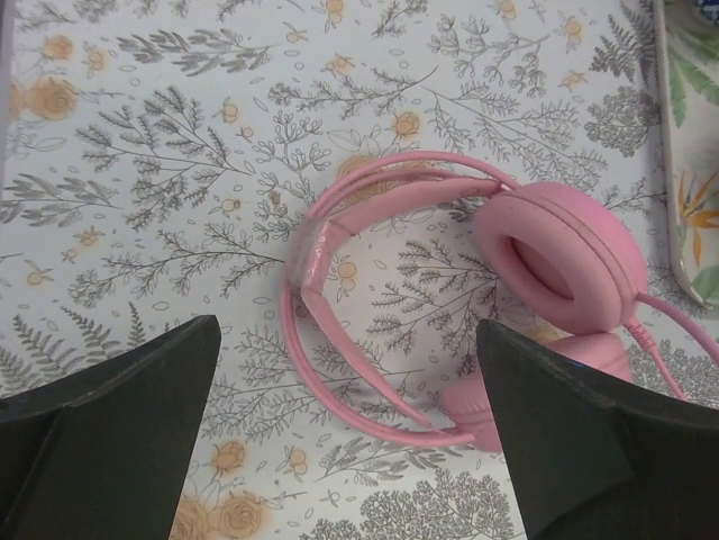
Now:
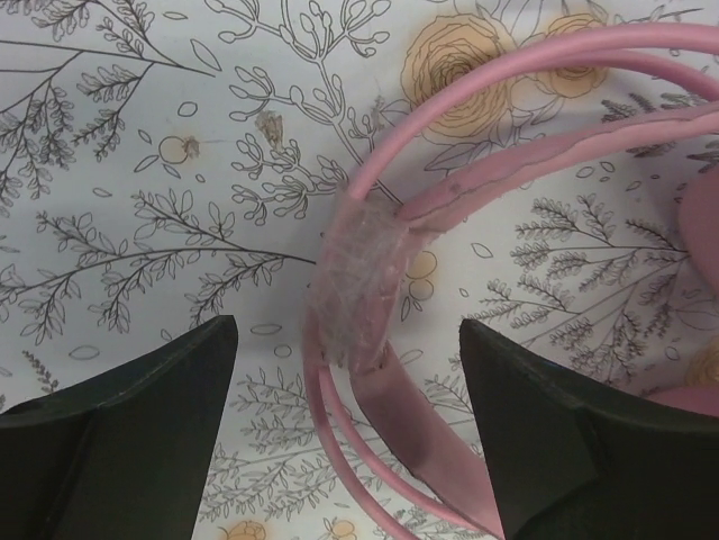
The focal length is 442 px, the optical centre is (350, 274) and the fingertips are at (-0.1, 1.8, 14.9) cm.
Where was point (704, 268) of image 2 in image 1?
[510, 284]
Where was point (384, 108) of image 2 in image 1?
[327, 191]
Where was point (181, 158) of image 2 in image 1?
[231, 208]
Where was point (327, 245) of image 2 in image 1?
[295, 237]
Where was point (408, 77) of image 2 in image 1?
[339, 179]
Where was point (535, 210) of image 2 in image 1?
[407, 245]
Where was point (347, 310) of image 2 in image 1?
[301, 259]
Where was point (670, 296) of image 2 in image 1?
[495, 300]
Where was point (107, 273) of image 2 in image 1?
[183, 262]
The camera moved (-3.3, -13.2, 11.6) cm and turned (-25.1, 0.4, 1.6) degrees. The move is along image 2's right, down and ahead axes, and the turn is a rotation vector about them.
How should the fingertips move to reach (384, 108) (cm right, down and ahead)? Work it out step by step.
In image 1: (327, 191)
Lens distortion: small
Without the rotation = (327, 191) rotated by (25.1, -0.4, -1.6) degrees = (313, -43)
Shift in y = -43 - 108 = -151 px
Pixels from centre = -43 - 274 = -317 px
Depth = (focal length * move down - pixels from centre * move ahead) / shift = (442 * (-13.2) - (-317) * 11.6) / (-151) = (-5834.4 - (-3677.2)) / (-151) = -2157.2 / (-151) = 14.3 cm
Right of the camera = (x - centre x) * depth / focal length = (384 - 350) * 14.3 / 442 = 1.1 cm
Down from the camera = (y - centre y) * depth / focal length = (108 - 274) * 14.3 / 442 = -5.4 cm
Offset = (right, down, depth) - fingertips = (1.1, -5.4, 14.3) - (-0.1, 1.8, 14.9) = (1.2, -7.2, -0.6) cm
Is that point where the fingertips would close? no
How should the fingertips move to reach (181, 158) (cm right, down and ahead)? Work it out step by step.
In image 1: (231, 208)
Lens distortion: small
Without the rotation = (231, 208) rotated by (25.1, -0.4, -1.6) degrees = (200, -16)
Shift in y = -16 - 158 = -174 px
Pixels from centre = -16 - 274 = -290 px
Depth = (focal length * move down - pixels from centre * move ahead) / shift = (442 * (-13.2) - (-290) * 11.6) / (-174) = (-5834.4 - (-3364)) / (-174) = -2470.4 / (-174) = 14.2 cm
Right of the camera = (x - centre x) * depth / focal length = (181 - 350) * 14.2 / 442 = -5.4 cm
Down from the camera = (y - centre y) * depth / focal length = (158 - 274) * 14.2 / 442 = -3.7 cm
Offset = (right, down, depth) - fingertips = (-5.4, -3.7, 14.2) - (-0.1, 1.8, 14.9) = (-5.3, -5.5, -0.7) cm
Is that point where the fingertips would close? no
